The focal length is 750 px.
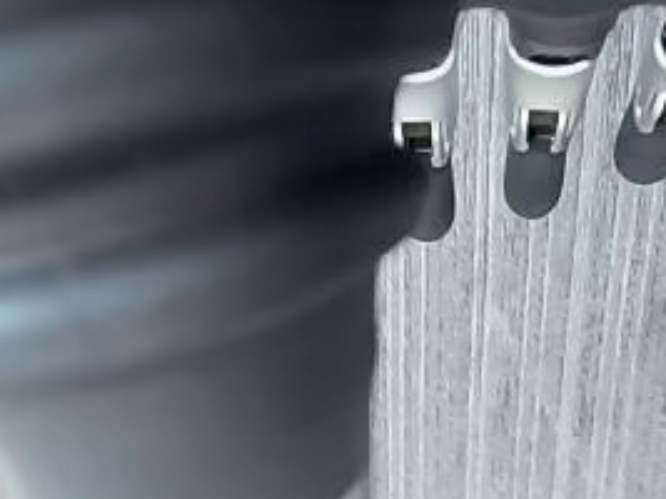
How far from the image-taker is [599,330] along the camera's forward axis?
23.37 inches

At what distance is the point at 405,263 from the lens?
2.075ft

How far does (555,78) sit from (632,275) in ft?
1.48

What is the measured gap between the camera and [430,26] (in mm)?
70

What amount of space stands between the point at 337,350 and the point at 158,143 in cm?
2.2

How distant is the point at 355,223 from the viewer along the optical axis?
0.06m

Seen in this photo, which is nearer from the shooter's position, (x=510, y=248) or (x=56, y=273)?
(x=56, y=273)

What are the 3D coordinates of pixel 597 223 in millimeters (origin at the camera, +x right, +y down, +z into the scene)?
(206, -21, 573)

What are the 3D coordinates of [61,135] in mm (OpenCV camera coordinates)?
(-17, -7, 53)

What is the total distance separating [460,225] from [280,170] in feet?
1.84

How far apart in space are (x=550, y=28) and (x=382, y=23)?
0.08 meters

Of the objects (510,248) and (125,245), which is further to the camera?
(510,248)

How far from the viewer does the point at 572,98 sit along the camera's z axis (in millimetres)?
184

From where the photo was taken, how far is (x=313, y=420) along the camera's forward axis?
0.209 ft

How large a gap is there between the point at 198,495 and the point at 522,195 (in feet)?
0.63

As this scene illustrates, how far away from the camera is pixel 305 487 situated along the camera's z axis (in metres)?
0.06

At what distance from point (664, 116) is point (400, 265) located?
466mm

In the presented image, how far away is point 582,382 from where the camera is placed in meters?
0.61

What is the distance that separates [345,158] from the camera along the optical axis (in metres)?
0.06

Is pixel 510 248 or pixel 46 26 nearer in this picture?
pixel 46 26

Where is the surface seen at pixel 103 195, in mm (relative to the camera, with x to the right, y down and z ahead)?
(-15, -3, 55)
